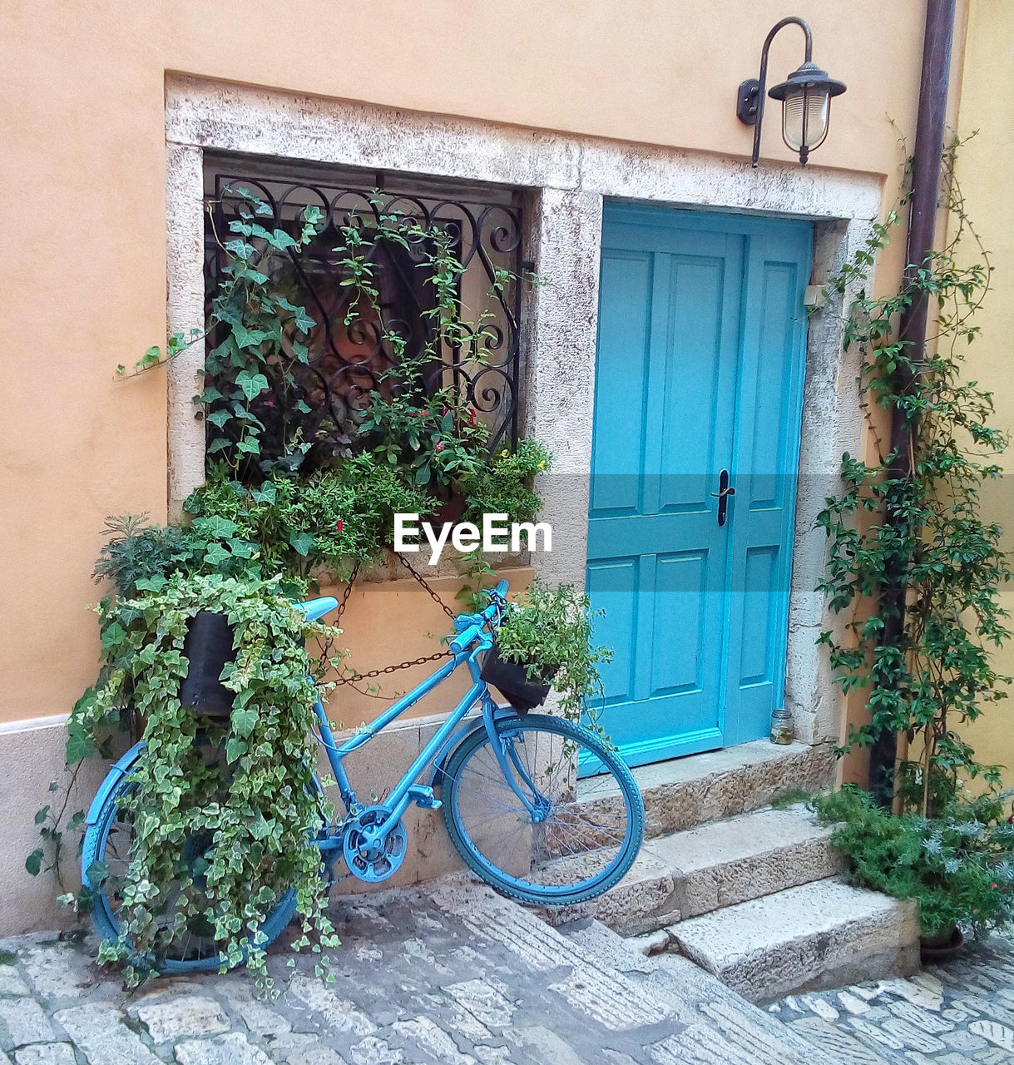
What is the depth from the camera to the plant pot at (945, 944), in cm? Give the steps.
Edges: (920, 951), (964, 938)
Physical size parallel to the image plane ≈ 20.0 cm
Size in pixels = √((964 - 920)² + (951 - 938)²) = 46 px
Focal length ≈ 1080 px
Depth = focal length × physical size / size in pixels = 1080 × 20.0 / 46 = 469.6 cm
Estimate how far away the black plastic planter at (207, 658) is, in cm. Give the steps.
Edges: (212, 612), (203, 715)
Physical size parallel to the image plane ≈ 28.2 cm
Size in pixels = √((212 - 203)² + (715 - 612)²) = 103 px
Depth = focal length × physical size / size in pixels = 1080 × 28.2 / 103 = 295.7 cm
